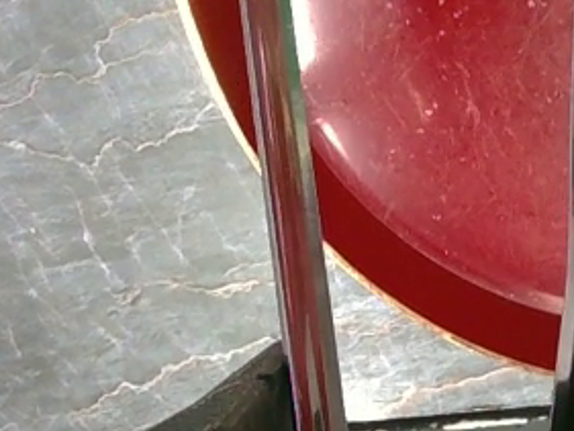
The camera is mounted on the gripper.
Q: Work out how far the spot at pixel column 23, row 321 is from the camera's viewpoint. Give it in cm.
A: 30.7 centimetres
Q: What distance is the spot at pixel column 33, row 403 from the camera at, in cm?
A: 32.3 centimetres
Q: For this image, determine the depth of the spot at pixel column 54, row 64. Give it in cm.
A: 26.3 centimetres
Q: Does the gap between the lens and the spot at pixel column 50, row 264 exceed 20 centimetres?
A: yes
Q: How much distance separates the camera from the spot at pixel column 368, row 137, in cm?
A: 25.0 centimetres
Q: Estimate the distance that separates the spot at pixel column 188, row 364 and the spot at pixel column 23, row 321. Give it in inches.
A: 2.4 inches
